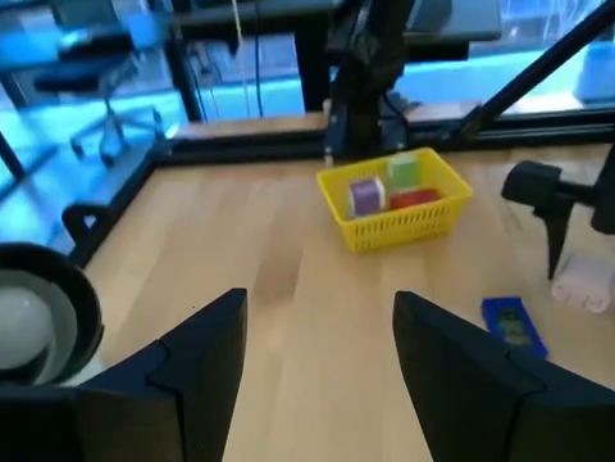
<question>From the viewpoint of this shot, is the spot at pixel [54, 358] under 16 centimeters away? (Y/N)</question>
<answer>N</answer>
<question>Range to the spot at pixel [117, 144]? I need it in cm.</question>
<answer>About 285.6 centimeters from the camera.</answer>
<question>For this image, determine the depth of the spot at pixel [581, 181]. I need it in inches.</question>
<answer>Estimated at 21.6 inches.</answer>
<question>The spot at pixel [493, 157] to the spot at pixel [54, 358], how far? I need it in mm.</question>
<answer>About 594 millimeters apart.</answer>
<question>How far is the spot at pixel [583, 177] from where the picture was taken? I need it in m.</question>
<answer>Close to 0.552 meters.</answer>
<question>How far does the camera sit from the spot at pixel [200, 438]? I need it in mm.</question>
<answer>That's 66 millimeters.</answer>
